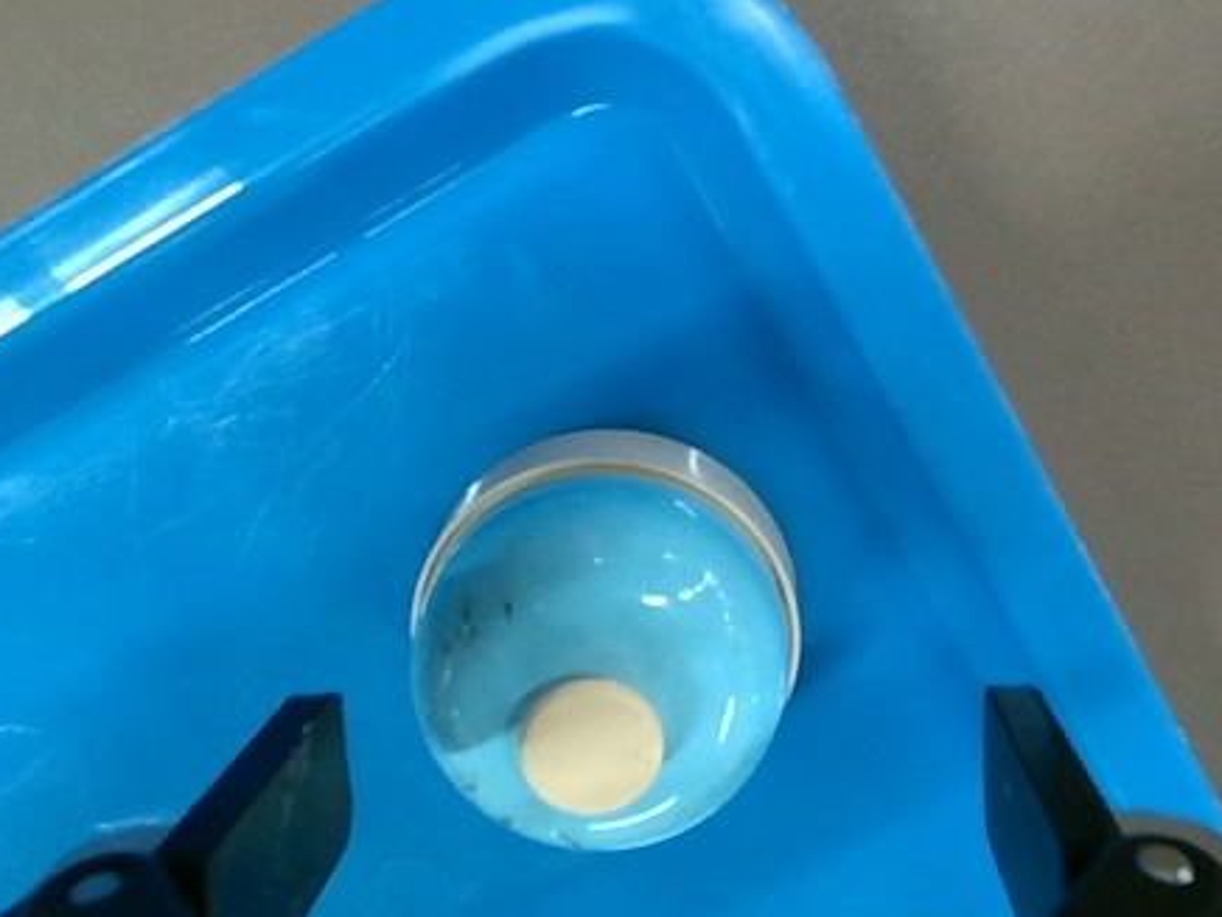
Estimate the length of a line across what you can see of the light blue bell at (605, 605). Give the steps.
Real size ≈ 6.3 cm
Endpoints: (605, 430), (605, 848)
Size in pixels = 848 − 430 = 418 px
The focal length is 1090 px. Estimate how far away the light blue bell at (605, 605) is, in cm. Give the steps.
Depth = focal length × real size / size in pixels = 1090 × 6.3 / 418 = 16.4 cm
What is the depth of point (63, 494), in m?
0.18
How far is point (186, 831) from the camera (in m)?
0.12
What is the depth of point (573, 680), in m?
0.15
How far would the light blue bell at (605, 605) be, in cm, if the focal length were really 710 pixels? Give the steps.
Depth = focal length × real size / size in pixels = 710 × 6.3 / 418 = 10.7 cm
